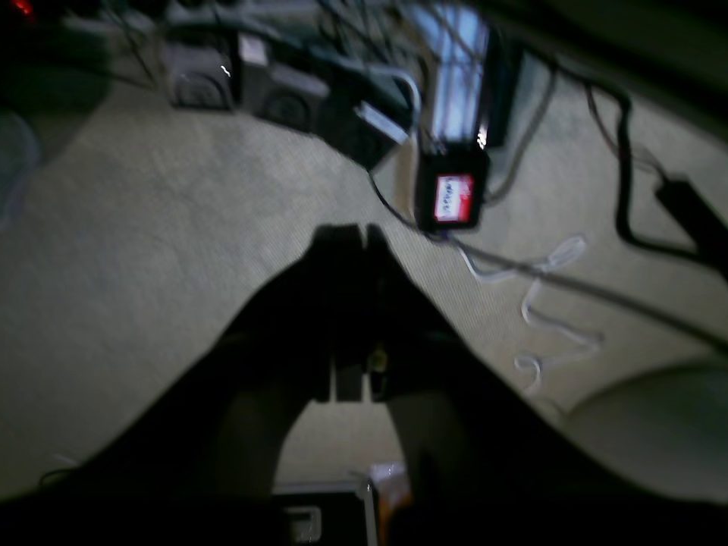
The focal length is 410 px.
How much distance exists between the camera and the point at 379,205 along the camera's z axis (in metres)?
0.672

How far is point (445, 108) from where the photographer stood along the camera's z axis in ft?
1.947

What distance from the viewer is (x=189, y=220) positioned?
2.227ft

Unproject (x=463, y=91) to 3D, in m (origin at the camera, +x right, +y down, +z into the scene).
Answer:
(0.137, -0.252, 0.580)

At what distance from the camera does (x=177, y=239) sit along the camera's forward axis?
69.8 centimetres

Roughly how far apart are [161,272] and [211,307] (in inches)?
4.43

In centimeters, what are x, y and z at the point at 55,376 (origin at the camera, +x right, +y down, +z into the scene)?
(-68.8, 23.1, 87.9)

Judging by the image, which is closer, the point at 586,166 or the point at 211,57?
the point at 211,57

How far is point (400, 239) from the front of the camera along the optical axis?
0.750 m

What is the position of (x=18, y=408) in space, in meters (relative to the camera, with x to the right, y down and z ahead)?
(-0.816, 0.320, 0.923)

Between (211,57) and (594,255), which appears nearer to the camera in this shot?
(211,57)

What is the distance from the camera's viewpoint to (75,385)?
35.23 inches

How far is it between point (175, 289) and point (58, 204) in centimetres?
23.2

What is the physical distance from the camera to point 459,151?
62.5cm

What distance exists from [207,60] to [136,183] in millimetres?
233

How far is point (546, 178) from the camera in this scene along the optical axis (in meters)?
0.687

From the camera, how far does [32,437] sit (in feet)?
3.197

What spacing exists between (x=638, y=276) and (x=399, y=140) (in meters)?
0.537

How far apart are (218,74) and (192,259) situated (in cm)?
32.1

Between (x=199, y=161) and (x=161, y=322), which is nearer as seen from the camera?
(x=199, y=161)

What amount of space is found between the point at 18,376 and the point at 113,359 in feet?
0.802
